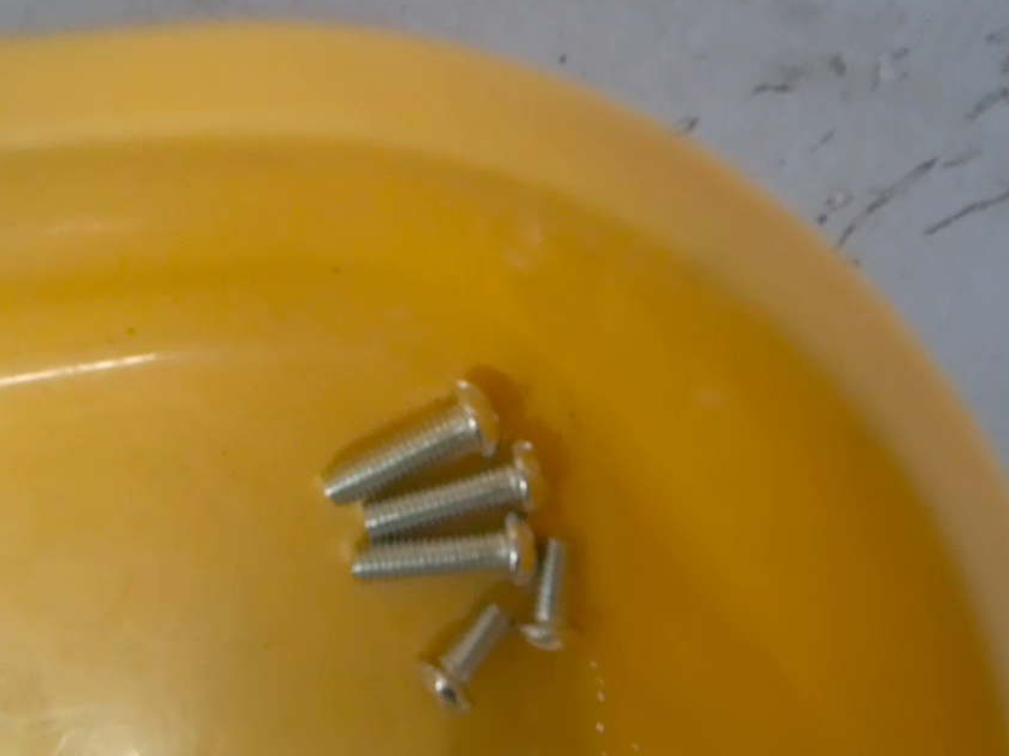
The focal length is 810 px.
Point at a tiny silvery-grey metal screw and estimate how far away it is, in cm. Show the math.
Position in the image: (458, 427)
Edge pixels: (353, 501), (491, 406)
Span in pixels = sqrt((491 - 353)**2 + (501 - 406)**2) = 168 px
Real span ~ 2.2 cm
Depth = focal length * real span / span in pixels = 810 * 2.2 / 168 = 10.6 cm
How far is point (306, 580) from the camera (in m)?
0.110
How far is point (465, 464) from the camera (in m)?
0.110
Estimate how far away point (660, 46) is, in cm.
11.0
